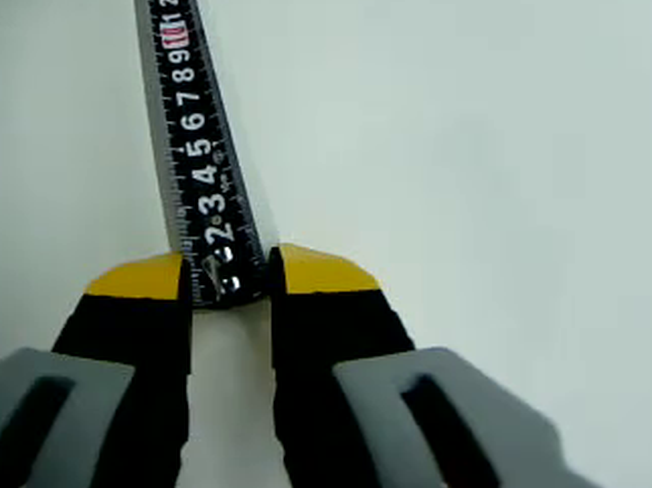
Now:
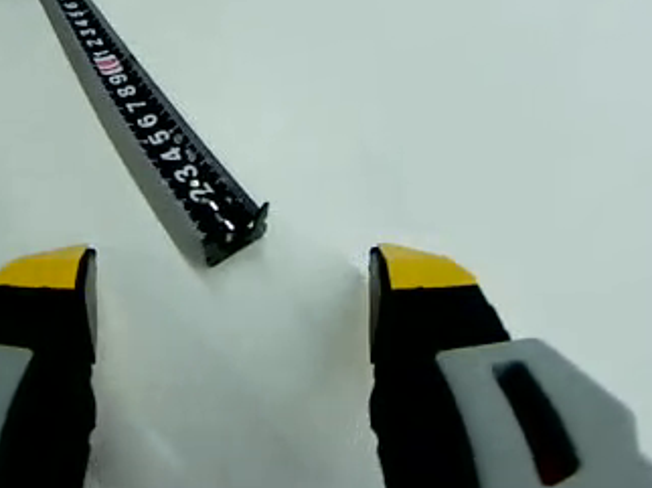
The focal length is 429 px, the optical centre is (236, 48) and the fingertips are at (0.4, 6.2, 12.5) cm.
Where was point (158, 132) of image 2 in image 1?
[200, 140]
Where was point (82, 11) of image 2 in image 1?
out of view
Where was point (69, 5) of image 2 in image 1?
out of view
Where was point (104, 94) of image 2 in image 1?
[156, 72]
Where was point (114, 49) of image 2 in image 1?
[187, 14]
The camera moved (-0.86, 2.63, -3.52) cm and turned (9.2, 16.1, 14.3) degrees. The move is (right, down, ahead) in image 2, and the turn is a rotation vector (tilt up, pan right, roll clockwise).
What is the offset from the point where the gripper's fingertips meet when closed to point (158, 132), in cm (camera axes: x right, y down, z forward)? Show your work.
In image 1: (200, 140)
Lens distortion: small
With the camera's turn undone = (200, 140) rotated by (-9.2, -16.1, -14.3) degrees = (105, 246)
Shift in y = 246 - 132 = 114 px
Pixels from centre = 246 - 48 = 198 px
Depth = (focal length * move down - pixels from centre * move ahead) / shift = (429 * 2.63 - 198 * (-3.52)) / 114 = (1128.27 - (-696.96)) / 114 = 1825.23 / 114 = 16.0 cm
Right of the camera = (x - centre x) * depth / focal length = (158 - 236) * 16.0 / 429 = -2.9 cm
Down from the camera = (y - centre y) * depth / focal length = (132 - 48) * 16.0 / 429 = 3.1 cm
Offset = (right, down, depth) - fingertips = (-2.9, 3.1, 16.0) - (0.4, 6.2, 12.5) = (-3.3, -3.1, 3.5) cm
Would closing now pinch that exact spot? no
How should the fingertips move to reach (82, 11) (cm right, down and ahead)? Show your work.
In image 1: out of view, so can't triangulate
Estimated depth ~ 22.4 cm
Right of the camera ~ -8.5 cm
Down from the camera ~ -2.1 cm
Offset = (right, down, depth) - fingertips = (-8.5, -2.1, 22.4) - (0.4, 6.2, 12.5) = (-8.9, -8.3, 9.9) cm
Would closing now pinch that exact spot? no
